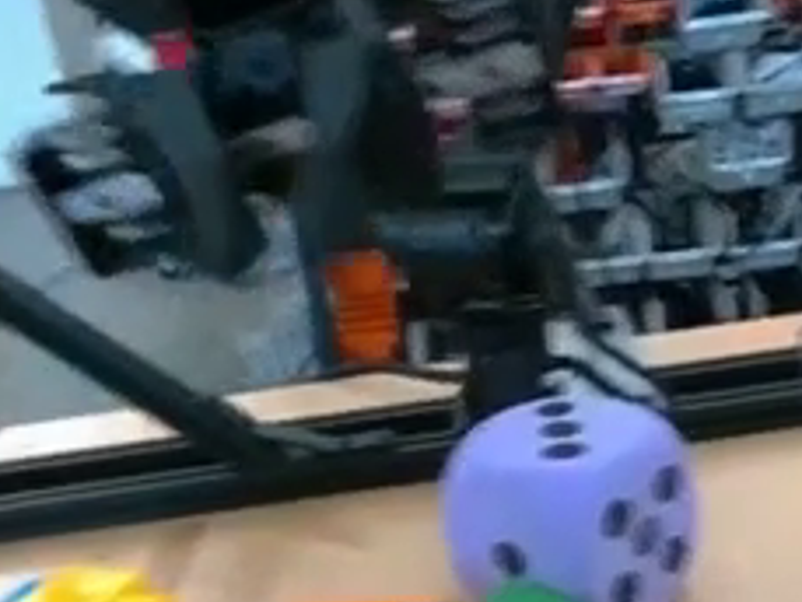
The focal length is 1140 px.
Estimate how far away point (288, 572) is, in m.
0.548
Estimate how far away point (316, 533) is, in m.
0.584
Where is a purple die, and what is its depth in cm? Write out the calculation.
Pixel: (572, 512)
Opposite edges: (446, 476), (696, 530)
Size in pixels = sqrt((696 - 446)^2 + (530 - 476)^2) = 256 px
Actual size ≈ 10.6 cm
Distance = focal length * actual size / size in pixels = 1140 * 10.6 / 256 = 47.2 cm
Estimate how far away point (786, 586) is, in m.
0.484
